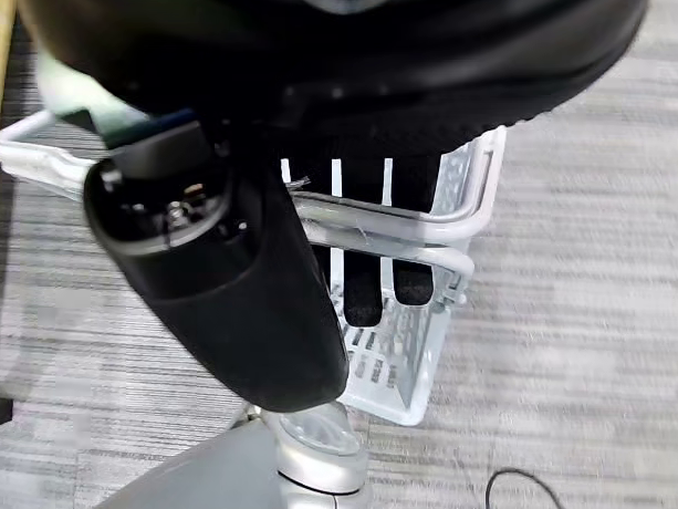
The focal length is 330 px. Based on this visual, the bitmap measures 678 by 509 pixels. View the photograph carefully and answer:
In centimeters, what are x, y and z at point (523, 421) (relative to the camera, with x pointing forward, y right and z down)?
(52.2, 29.3, 26.4)

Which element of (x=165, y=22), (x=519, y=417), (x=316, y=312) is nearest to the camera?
(x=165, y=22)

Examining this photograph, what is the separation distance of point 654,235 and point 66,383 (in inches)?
39.60

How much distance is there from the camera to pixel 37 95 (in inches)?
23.11

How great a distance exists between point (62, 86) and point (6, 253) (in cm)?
76.0

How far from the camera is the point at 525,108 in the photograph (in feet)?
0.176

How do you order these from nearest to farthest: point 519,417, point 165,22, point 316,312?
point 165,22 < point 316,312 < point 519,417

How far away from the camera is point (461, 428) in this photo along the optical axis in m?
0.526

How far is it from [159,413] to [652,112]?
0.963 m

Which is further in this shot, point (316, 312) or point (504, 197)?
point (504, 197)

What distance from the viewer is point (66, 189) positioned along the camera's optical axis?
18.0 cm

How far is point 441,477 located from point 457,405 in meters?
0.115

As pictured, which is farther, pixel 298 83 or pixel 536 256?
pixel 536 256

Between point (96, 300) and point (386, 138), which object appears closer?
point (386, 138)

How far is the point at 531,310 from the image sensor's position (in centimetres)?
53.9

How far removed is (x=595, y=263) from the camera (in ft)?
1.777

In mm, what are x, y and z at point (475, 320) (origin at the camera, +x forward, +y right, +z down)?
(542, 221, 107)

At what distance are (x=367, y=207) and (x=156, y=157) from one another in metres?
0.063

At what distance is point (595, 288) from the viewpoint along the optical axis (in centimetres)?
53.8

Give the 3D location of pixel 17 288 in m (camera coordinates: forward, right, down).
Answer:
(0.573, -0.561, 0.059)

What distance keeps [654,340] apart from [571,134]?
0.356 metres

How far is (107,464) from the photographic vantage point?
54.4 centimetres

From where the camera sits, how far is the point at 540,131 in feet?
1.854
